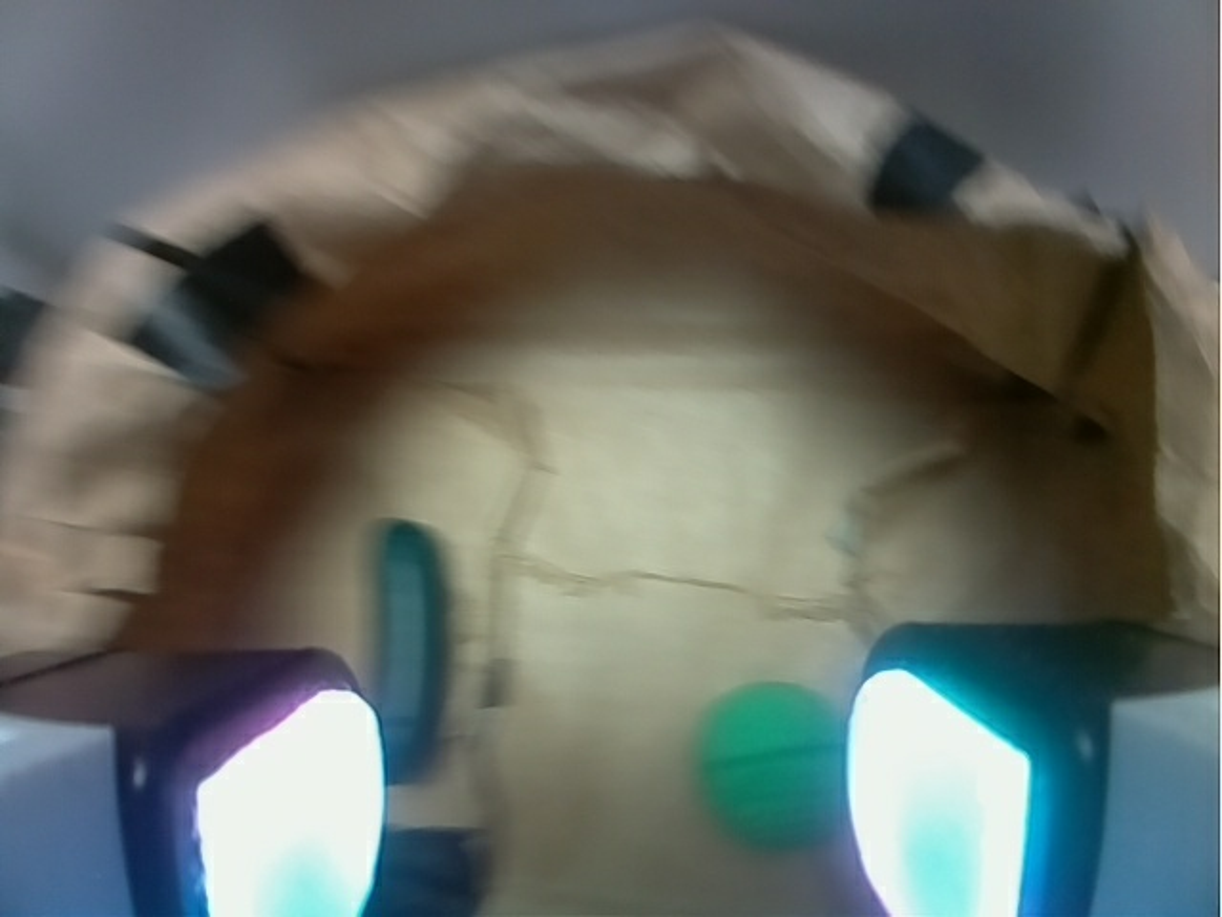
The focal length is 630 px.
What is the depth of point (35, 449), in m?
0.119
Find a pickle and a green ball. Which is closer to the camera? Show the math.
Pickle: pixel (407, 640), depth: about 17.7 cm
Green ball: pixel (770, 767), depth: about 14.6 cm
Depths: 14.6 < 17.7
Closer to the camera: green ball
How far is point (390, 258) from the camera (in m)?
0.159
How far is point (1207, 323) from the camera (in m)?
0.074
